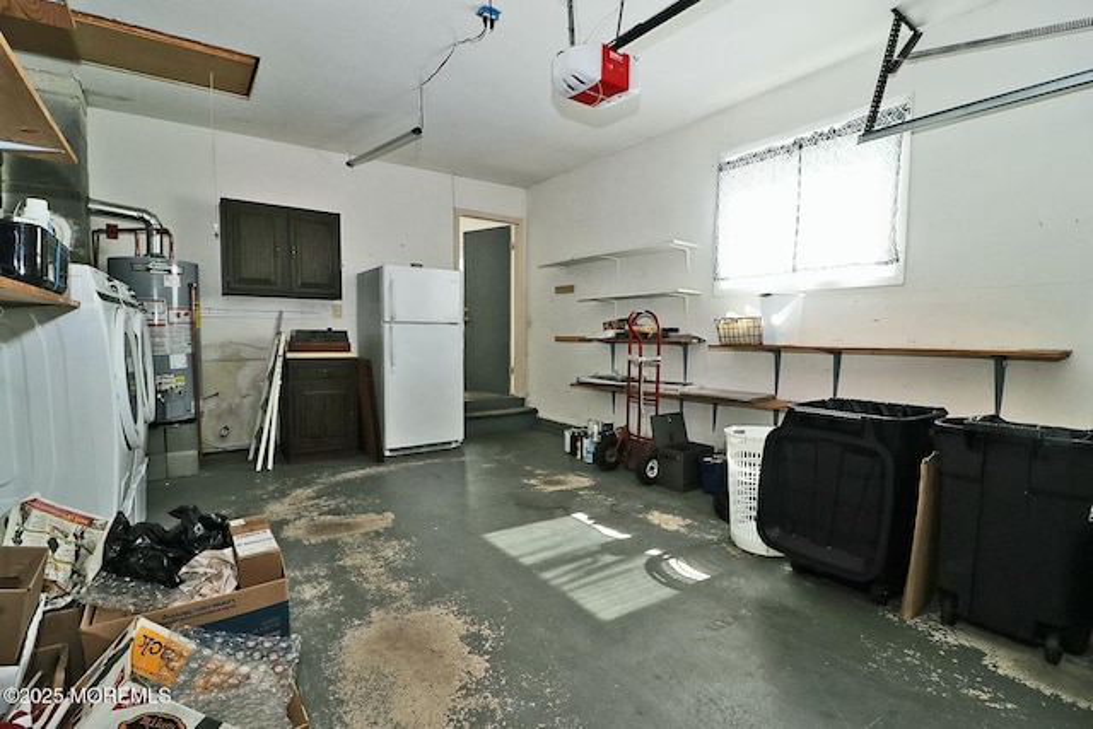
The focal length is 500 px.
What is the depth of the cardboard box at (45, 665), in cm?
138.3
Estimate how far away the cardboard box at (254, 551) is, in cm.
171.2
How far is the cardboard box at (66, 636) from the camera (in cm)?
144.0
